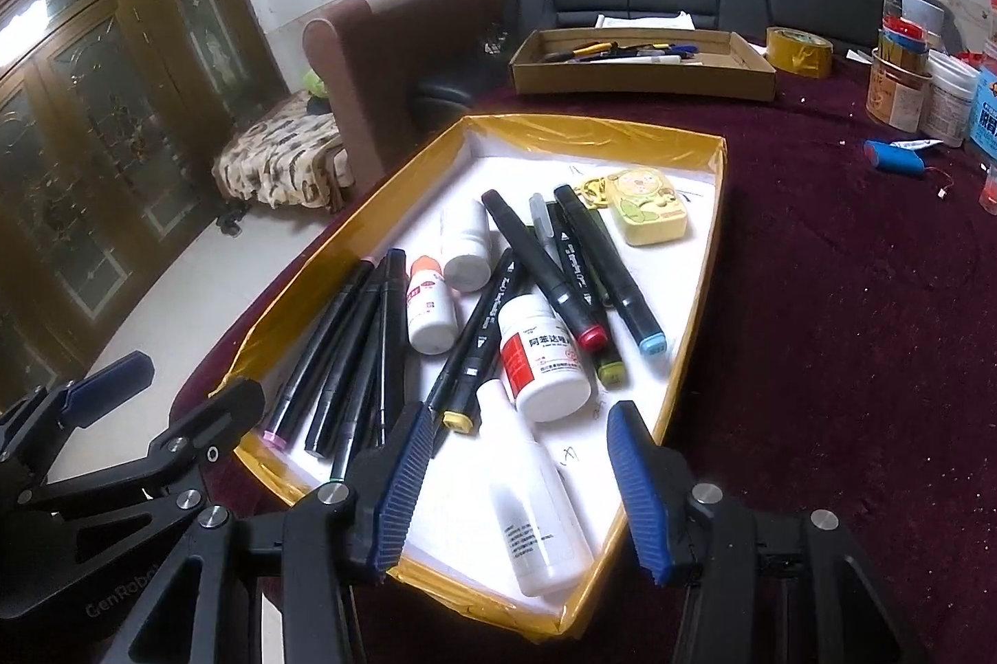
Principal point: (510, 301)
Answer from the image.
Roughly where is the red-labelled white bottle relative to the camera, in inches? Use x right, y down, z forward for the axes and give x, y, z.
(0.5, 1.0, 7.0)
x, y, z in inches of the tape roll relative to the camera (x right, y down, z forward)?
(15.2, -14.0, 15.8)
